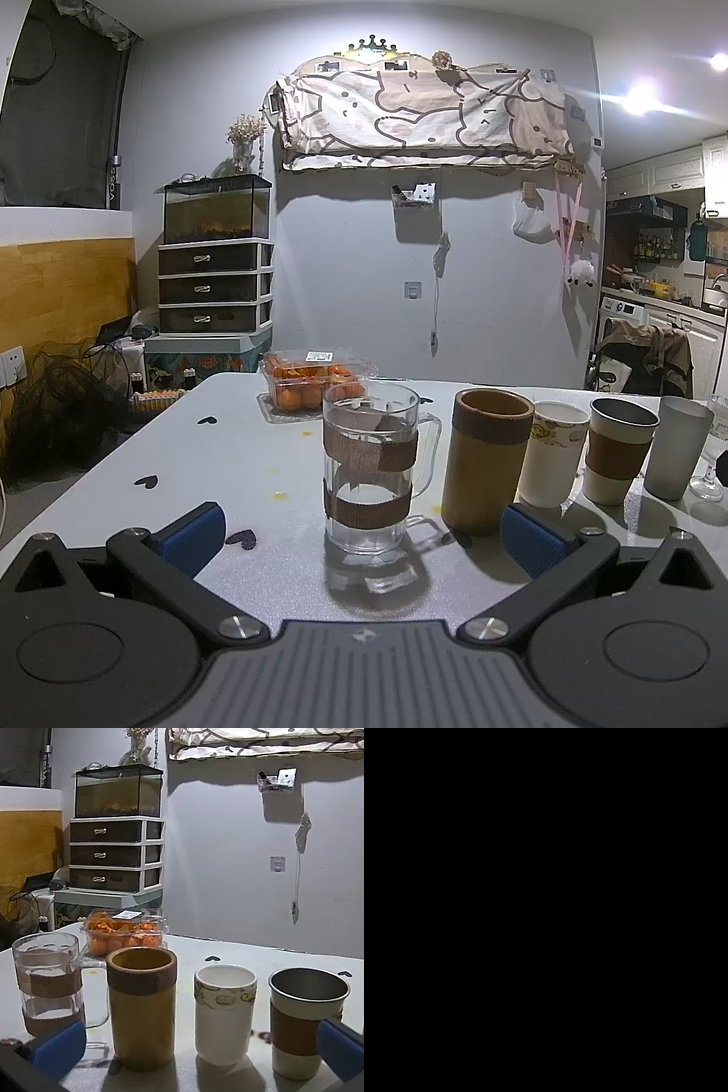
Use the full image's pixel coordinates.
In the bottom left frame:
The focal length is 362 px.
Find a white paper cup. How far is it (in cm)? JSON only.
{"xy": [225, 1020], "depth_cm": 35.3}
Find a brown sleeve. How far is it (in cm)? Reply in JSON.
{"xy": [307, 1022], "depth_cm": 32.5}
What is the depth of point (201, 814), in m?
1.37
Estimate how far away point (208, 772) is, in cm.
131.3
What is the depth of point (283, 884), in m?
1.33
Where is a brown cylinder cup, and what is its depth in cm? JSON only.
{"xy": [141, 1007], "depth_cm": 34.1}
